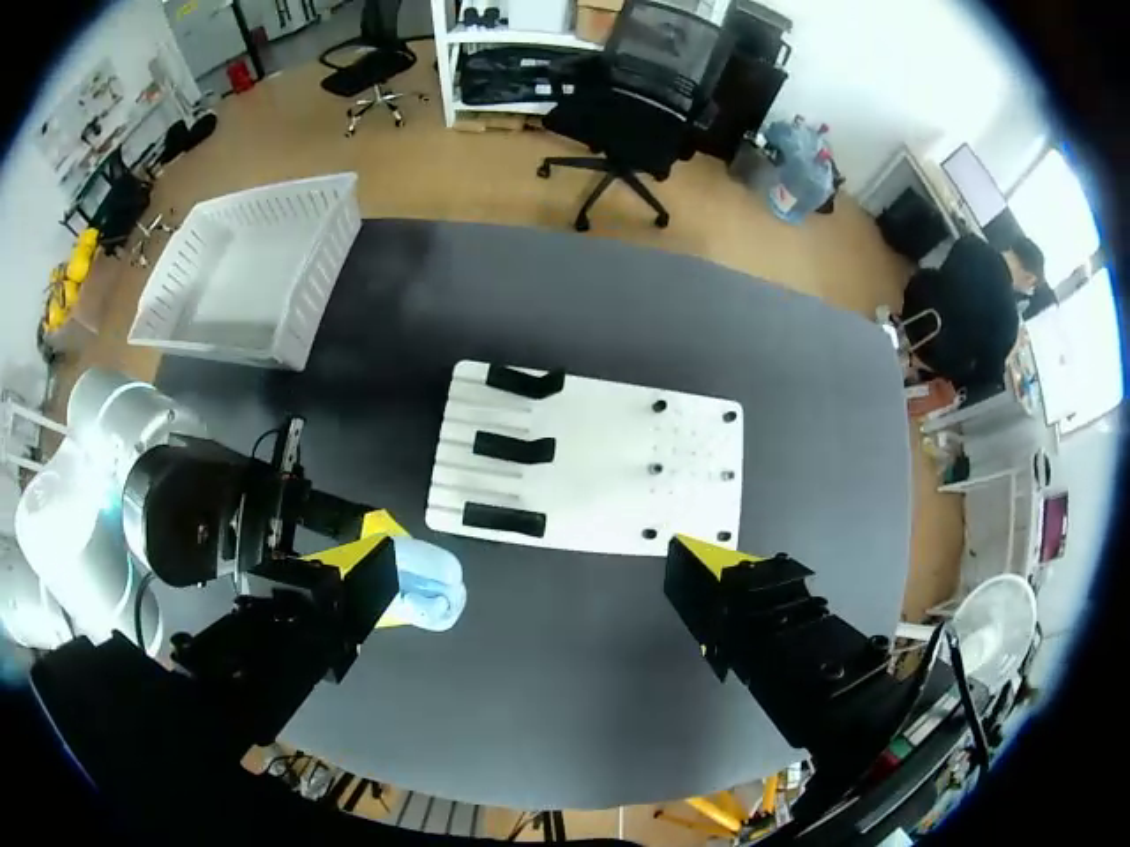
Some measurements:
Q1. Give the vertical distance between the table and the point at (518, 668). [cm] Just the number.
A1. 0.0

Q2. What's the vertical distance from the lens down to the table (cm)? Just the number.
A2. 33.8

